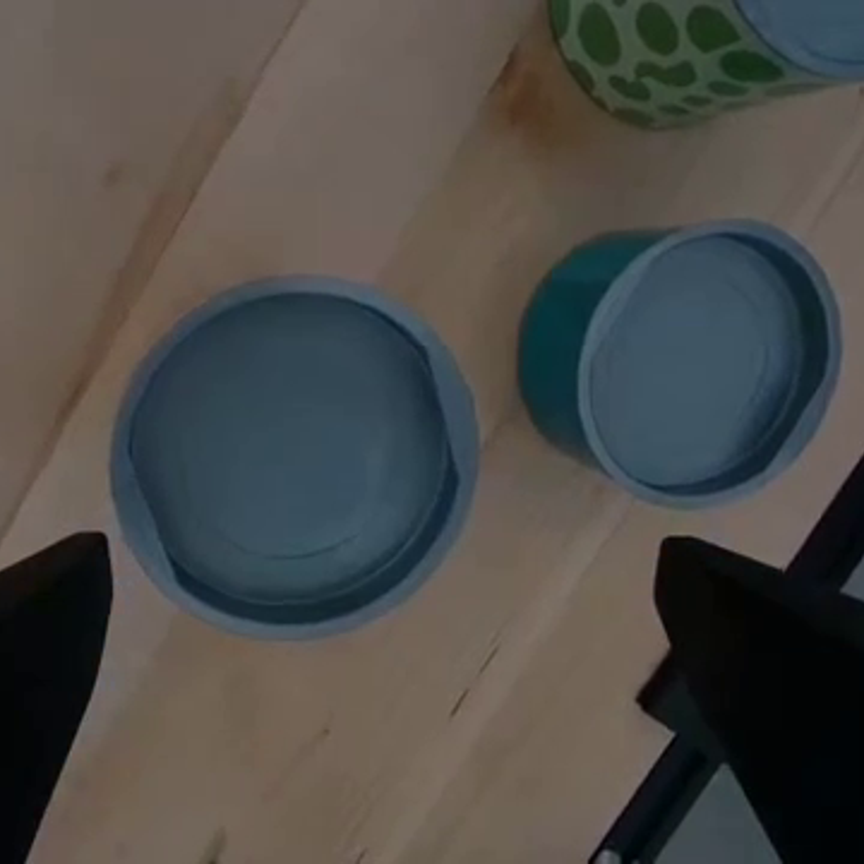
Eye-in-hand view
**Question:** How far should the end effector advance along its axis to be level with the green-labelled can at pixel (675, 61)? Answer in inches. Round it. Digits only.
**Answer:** 3

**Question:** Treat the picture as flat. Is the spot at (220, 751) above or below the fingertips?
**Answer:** below

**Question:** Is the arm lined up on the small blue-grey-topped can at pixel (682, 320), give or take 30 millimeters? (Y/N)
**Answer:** N

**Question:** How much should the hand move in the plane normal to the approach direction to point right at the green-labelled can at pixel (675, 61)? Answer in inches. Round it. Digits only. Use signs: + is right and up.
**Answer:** [2, 3]

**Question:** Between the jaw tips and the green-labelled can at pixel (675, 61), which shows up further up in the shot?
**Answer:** the green-labelled can at pixel (675, 61)

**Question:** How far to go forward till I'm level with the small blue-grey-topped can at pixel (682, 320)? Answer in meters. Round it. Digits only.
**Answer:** 0.08

